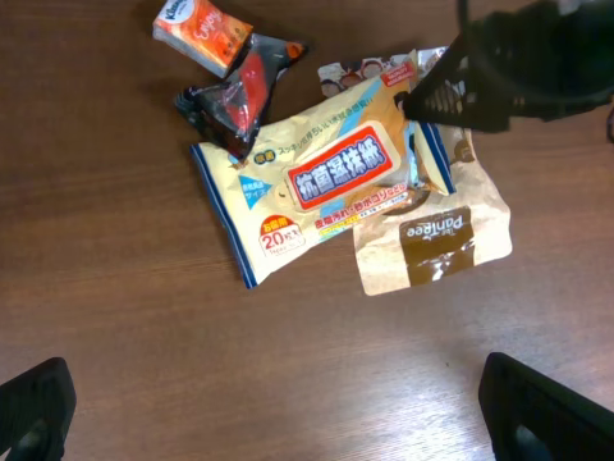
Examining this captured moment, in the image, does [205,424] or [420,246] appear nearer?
[205,424]

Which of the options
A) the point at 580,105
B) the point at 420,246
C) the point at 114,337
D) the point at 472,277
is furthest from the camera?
the point at 472,277

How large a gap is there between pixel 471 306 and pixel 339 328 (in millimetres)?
145

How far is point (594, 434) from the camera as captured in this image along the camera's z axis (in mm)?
66

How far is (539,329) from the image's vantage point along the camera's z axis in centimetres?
46.2

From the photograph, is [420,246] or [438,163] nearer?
[438,163]

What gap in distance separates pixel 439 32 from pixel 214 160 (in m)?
0.285

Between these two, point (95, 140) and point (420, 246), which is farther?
point (420, 246)

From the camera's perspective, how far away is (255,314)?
380mm

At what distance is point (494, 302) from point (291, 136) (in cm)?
27.5

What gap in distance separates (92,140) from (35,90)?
0.064 metres

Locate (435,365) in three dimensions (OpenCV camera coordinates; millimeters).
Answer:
(128, 136, 425)

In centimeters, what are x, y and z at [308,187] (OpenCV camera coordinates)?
(0.1, -3.7, 36.1)

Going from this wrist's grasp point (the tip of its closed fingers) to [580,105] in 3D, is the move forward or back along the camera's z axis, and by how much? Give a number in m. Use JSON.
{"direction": "forward", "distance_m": 0.163}

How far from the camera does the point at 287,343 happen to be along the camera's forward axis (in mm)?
386

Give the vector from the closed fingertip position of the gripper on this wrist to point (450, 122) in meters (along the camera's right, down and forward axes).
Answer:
(0.104, -0.106, 0.191)

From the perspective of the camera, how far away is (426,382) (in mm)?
421

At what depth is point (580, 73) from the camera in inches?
9.80

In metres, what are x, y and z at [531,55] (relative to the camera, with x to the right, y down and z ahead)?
(0.128, -0.100, 0.245)

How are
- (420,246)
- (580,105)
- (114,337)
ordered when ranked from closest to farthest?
(580,105) < (114,337) < (420,246)

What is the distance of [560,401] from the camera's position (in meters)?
0.073

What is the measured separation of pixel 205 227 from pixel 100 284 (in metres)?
0.102

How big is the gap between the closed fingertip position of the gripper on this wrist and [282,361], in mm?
302

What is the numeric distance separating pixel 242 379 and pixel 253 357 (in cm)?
2.2

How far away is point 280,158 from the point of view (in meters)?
0.373

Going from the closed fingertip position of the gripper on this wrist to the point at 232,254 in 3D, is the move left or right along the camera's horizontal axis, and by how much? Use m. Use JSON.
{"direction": "left", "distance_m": 0.062}

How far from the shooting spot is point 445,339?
43.0 cm
